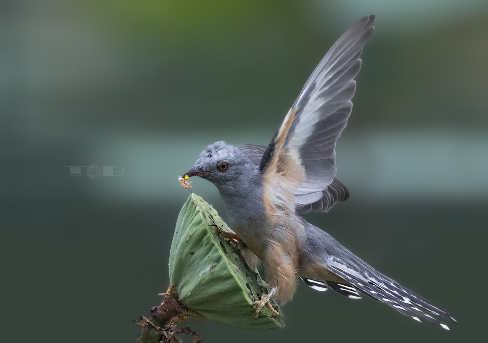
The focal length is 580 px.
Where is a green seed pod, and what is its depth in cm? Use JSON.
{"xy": [216, 271], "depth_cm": 37.7}
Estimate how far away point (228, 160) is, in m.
0.407
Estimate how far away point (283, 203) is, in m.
0.426
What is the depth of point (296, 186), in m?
0.430
